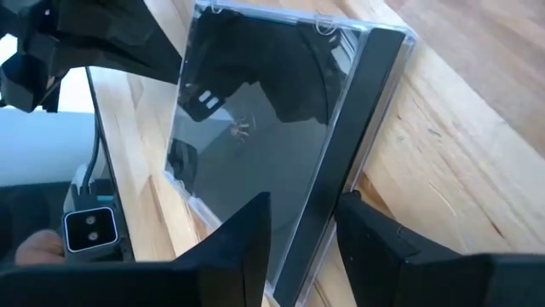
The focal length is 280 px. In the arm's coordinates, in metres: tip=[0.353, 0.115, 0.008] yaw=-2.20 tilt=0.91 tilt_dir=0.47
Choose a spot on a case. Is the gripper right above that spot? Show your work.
Case: pixel (290, 73)
Going straight down, the gripper lands at: (325, 197)
Offset right in the image ≈ -0.019 m
Offset up in the image ≈ 0.057 m
Image right, in the arm's axes = (cos(yaw), sin(yaw)) = (cos(-2.20), sin(-2.20)) = (-0.589, -0.808)
Image up, in the arm's axes = (-sin(yaw), cos(yaw)) = (0.808, -0.589)
Move = offset right × image right + offset up × image up = -0.019 × (-0.589, -0.808) + 0.057 × (0.808, -0.589) = (0.057, -0.018) m
Target = tip + move = (0.353, 0.115) + (0.057, -0.018) = (0.410, 0.097) m
Length of the move = √(0.057² + (-0.018)²) = 0.060 m
Lined up (within 0.02 m)? 0.060 ≥ 0.02, so no
